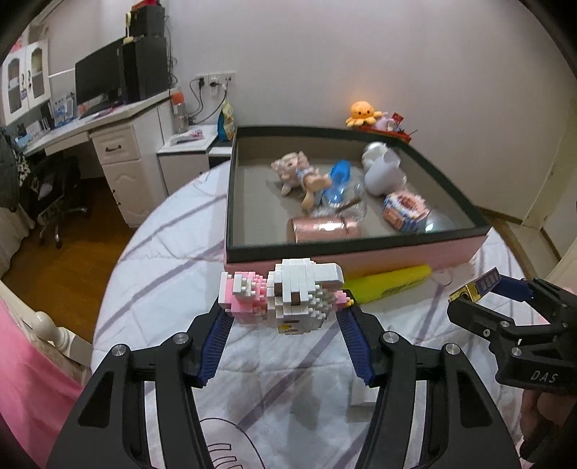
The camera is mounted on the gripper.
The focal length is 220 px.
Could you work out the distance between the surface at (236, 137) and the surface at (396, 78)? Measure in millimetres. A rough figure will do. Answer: 1332 mm
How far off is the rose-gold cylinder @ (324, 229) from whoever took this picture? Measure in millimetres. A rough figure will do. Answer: 160 mm
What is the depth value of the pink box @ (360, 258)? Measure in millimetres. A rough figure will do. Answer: 152 mm
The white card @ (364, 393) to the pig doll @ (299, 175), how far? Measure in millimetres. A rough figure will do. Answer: 213 mm
